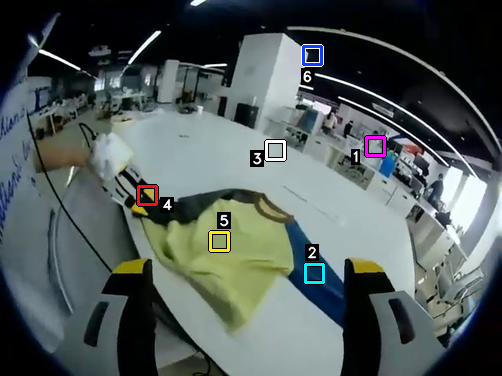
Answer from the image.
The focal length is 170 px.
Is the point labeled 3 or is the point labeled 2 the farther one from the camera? The point labeled 3
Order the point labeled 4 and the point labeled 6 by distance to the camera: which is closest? The point labeled 4
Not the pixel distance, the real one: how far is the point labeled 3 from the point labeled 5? 83.8 centimeters
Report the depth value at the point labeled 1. 178.6 centimeters
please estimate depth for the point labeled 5 36.3 centimeters
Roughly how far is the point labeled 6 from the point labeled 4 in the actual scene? 467.7 centimeters
